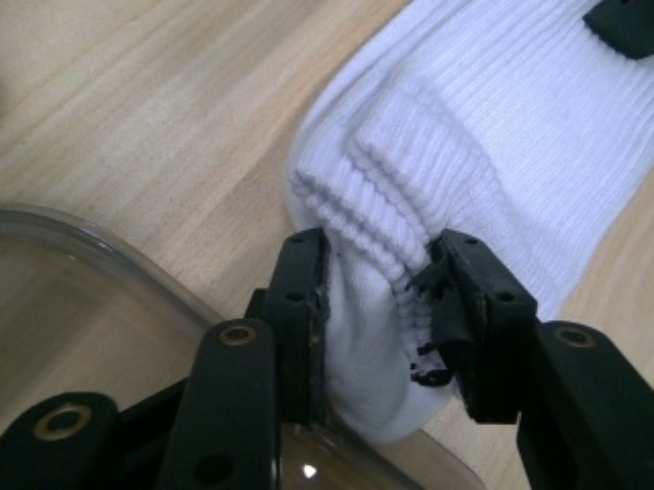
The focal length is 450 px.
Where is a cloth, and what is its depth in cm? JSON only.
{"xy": [489, 127], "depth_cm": 12.0}
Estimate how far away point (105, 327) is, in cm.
9.9
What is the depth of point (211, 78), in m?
0.117
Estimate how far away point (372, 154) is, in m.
0.094
